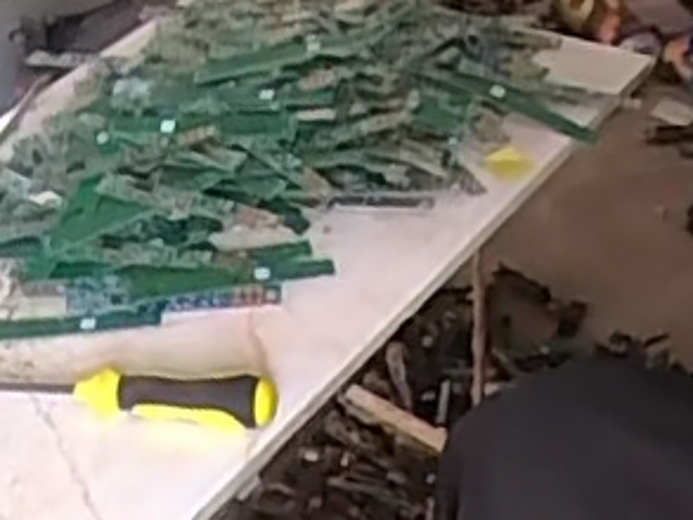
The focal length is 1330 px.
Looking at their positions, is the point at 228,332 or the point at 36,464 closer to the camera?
the point at 36,464

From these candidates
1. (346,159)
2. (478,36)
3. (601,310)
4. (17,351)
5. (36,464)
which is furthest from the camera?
(601,310)

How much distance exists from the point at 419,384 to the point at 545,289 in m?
0.170

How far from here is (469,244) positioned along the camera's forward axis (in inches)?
24.36

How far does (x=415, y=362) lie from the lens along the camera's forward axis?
3.513ft

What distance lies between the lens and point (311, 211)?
25.20 inches

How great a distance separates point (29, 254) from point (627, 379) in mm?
283

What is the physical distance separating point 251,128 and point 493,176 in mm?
120

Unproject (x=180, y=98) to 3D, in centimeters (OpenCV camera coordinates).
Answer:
(-8.5, -8.4, 67.9)

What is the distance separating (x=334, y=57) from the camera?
2.252 ft

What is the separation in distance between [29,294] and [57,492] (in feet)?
0.396

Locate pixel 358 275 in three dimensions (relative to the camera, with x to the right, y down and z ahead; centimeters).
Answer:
(0.5, 0.7, 61.3)

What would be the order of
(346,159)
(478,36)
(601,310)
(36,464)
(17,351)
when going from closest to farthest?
(36,464), (17,351), (346,159), (478,36), (601,310)

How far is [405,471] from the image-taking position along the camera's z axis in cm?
99.4

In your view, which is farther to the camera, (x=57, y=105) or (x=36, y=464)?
(x=57, y=105)

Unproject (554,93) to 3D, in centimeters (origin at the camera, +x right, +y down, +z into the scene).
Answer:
(10.6, -8.5, 69.4)

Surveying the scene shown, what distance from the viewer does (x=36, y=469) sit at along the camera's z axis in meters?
0.532

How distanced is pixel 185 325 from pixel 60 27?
296 mm

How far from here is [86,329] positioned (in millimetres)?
599

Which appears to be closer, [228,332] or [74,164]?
[228,332]

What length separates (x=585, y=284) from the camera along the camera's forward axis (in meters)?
1.166

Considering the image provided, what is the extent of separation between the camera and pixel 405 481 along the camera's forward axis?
3.270ft

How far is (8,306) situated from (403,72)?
23.6 centimetres
